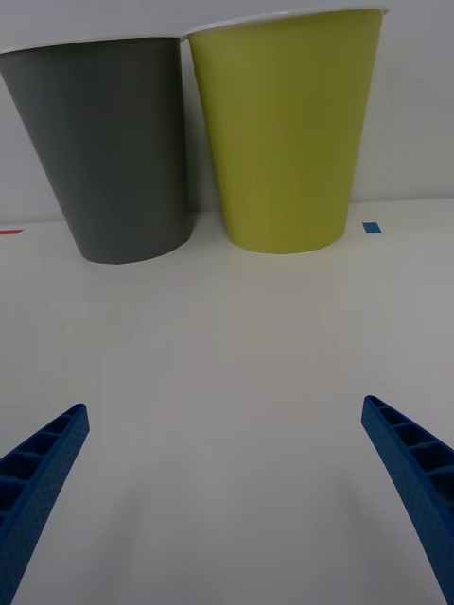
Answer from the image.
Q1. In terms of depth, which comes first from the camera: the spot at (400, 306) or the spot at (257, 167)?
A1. the spot at (400, 306)

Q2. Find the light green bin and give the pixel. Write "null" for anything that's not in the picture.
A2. (285, 132)

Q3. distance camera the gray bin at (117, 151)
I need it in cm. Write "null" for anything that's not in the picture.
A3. 38.6cm

